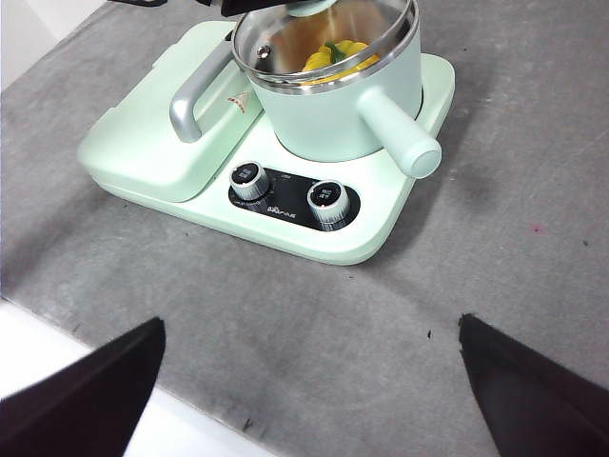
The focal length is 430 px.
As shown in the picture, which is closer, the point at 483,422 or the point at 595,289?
the point at 483,422

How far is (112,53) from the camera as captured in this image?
763 millimetres

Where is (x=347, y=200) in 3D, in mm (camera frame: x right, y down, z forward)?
(30, -23, 360)

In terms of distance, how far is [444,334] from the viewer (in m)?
0.34

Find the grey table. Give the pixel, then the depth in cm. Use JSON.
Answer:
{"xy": [533, 171], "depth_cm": 40.1}

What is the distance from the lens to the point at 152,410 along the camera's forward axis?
0.36 meters

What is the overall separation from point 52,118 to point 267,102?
49.3 cm

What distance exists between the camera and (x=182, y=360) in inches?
15.17

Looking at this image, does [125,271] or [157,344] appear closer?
[157,344]

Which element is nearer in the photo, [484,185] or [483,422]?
[483,422]

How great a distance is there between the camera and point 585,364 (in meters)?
0.30

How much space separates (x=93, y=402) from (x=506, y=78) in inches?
20.05

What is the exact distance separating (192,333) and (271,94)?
0.743 feet

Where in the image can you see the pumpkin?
(334, 53)

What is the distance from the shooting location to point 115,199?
53.6 cm

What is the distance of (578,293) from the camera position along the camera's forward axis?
1.078ft

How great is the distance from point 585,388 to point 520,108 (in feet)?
1.41

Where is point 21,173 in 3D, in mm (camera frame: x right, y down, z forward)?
(-420, -77, 622)

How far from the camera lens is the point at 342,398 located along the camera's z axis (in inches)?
13.02
